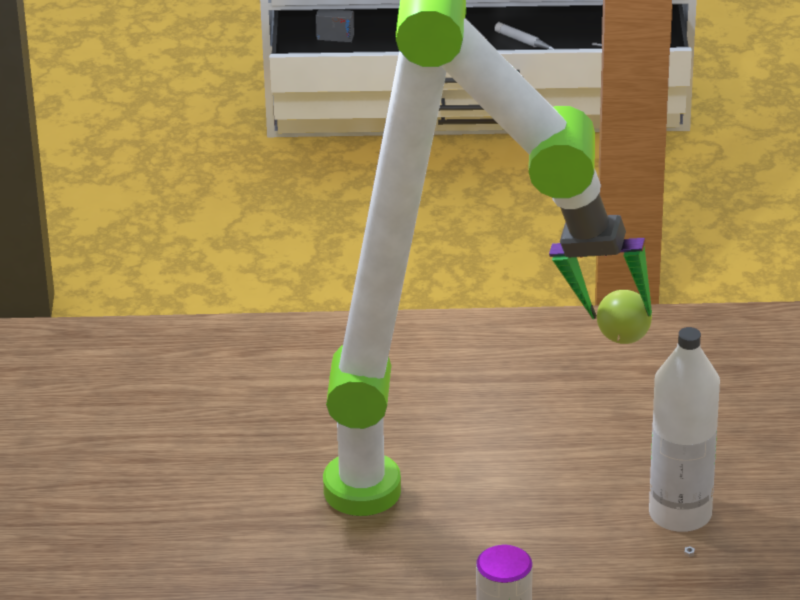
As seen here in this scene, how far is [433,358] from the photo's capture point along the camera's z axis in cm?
447.6

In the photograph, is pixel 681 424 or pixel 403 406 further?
pixel 403 406

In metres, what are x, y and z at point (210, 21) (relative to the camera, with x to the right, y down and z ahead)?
(-0.410, -0.602, 6.483)

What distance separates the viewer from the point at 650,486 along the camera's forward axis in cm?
415.6

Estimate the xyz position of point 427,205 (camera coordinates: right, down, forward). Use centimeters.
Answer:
(5.4, -18.6, 591.1)

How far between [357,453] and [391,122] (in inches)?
21.38

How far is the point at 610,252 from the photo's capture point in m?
3.902

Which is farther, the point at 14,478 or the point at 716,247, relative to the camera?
the point at 716,247

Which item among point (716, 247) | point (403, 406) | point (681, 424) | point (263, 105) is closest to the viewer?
point (681, 424)

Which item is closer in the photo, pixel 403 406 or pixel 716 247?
pixel 403 406

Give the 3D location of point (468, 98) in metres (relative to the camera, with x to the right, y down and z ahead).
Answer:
(0.135, -0.398, 5.925)

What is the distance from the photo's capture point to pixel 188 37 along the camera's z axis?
253.21 inches

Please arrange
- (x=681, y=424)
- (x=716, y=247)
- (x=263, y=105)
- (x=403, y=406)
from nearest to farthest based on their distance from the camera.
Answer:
1. (x=681, y=424)
2. (x=403, y=406)
3. (x=716, y=247)
4. (x=263, y=105)

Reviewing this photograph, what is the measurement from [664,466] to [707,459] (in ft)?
0.195

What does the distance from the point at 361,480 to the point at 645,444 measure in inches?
16.88

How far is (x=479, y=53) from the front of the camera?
3.751 m

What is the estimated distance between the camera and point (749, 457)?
427.9 cm

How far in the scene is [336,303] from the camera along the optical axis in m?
5.656

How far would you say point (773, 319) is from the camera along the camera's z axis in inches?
178.72

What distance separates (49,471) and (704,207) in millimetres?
1995

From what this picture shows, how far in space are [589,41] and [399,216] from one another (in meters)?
2.144

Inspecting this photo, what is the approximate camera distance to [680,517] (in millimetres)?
4138

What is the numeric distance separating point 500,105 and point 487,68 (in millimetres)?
51
